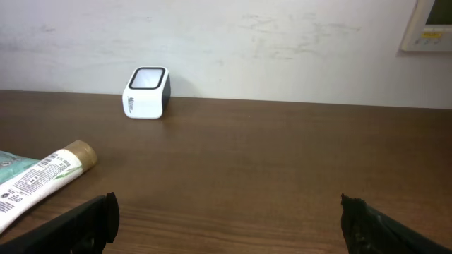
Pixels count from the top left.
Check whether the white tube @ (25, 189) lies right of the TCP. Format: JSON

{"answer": false}

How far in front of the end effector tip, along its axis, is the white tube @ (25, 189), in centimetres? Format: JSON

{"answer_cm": 15.6}

